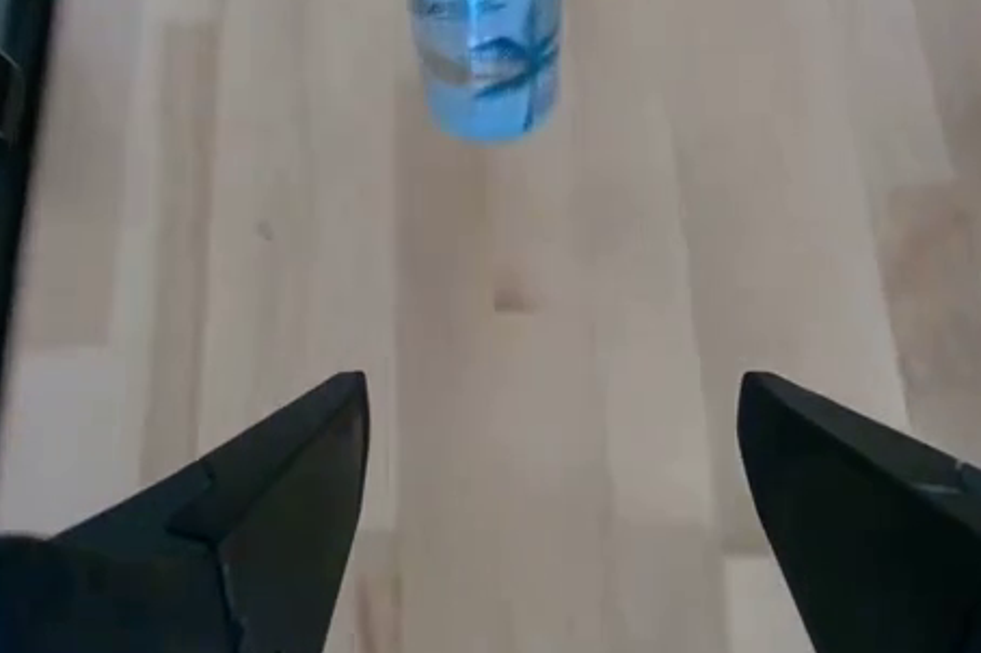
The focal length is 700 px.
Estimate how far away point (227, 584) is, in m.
0.063
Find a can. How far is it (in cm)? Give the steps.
Pixel: (485, 5)
Endpoints: (413, 23), (560, 23)
Span in pixels = 560 - 413 = 147 px
Actual span ~ 5.1 cm
Distance = focal length * actual span / span in pixels = 700 * 5.1 / 147 = 24.3 cm
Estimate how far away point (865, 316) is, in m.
0.333
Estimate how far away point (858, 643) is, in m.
0.077
